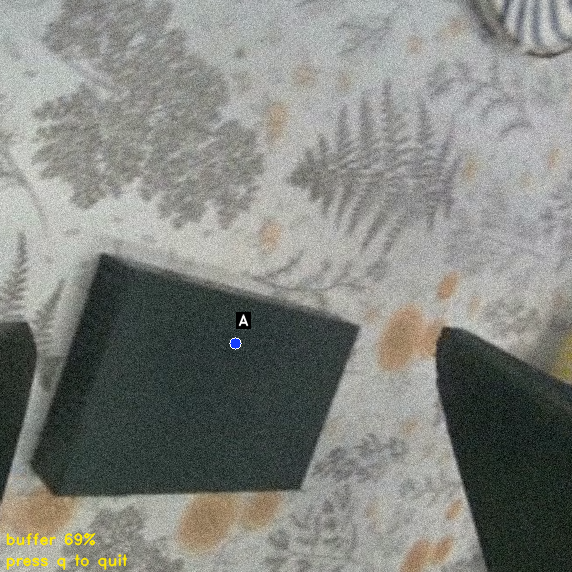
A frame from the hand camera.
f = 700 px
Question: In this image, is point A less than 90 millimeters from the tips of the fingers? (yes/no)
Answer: No

